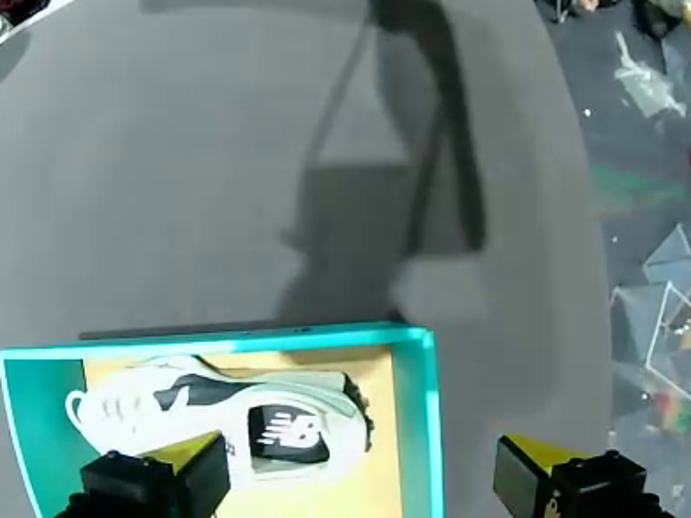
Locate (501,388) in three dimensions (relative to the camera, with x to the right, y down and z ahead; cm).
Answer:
(16.9, 13.9, 36.3)

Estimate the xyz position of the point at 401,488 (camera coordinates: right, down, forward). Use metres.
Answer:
(0.056, 0.243, 0.339)

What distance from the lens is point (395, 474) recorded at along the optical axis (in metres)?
0.342

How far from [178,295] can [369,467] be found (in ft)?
0.882

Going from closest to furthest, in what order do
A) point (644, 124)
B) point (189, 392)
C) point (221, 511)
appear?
point (189, 392) → point (221, 511) → point (644, 124)

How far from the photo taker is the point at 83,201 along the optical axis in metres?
0.378

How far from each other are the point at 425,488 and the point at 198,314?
0.273 meters

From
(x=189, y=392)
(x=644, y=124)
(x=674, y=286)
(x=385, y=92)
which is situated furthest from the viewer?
(x=644, y=124)

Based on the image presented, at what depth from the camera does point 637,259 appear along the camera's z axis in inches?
47.79

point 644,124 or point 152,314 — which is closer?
point 152,314

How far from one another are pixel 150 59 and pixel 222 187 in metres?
0.246

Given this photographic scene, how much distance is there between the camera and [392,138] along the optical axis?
0.397 meters

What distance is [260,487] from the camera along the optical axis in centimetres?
24.8

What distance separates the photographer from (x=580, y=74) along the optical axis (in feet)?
4.352

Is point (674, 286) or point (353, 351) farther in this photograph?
point (674, 286)

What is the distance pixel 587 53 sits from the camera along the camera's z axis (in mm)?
1348

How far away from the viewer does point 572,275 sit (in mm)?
385

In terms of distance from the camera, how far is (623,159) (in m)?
1.280

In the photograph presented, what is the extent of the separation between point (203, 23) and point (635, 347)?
171.6cm

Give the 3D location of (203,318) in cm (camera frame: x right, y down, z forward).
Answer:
(-14.7, 5.7, 36.3)

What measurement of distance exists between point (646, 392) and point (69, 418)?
1.846m

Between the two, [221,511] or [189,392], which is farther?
[221,511]

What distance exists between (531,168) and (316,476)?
40.0cm
